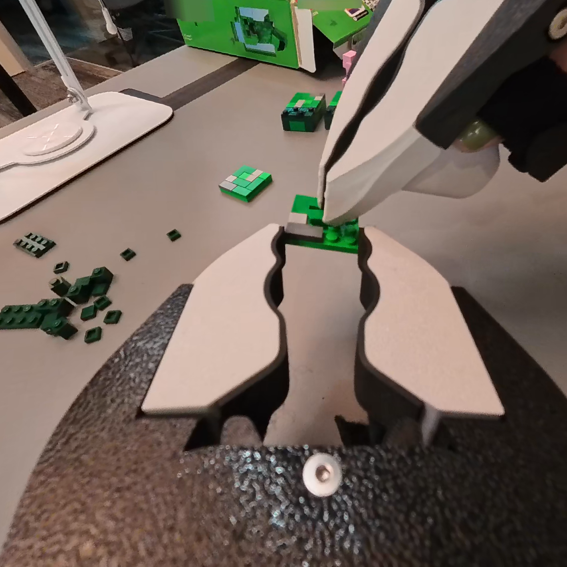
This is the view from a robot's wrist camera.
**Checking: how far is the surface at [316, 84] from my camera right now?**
About 36.2cm.

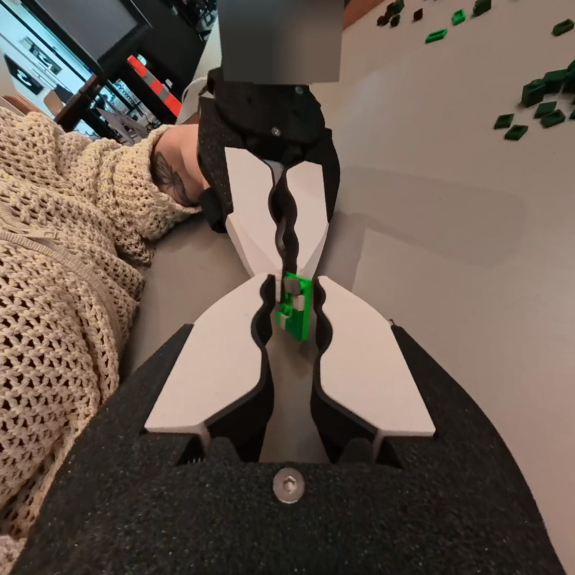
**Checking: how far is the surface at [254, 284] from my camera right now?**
About 11.6cm.

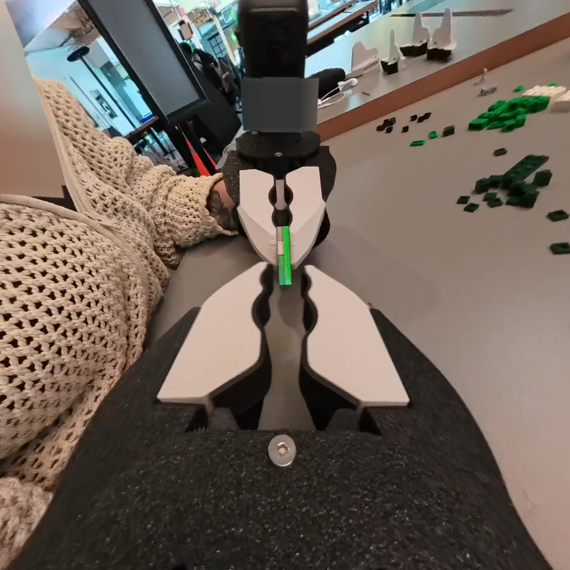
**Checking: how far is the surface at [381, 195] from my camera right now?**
About 27.6cm.

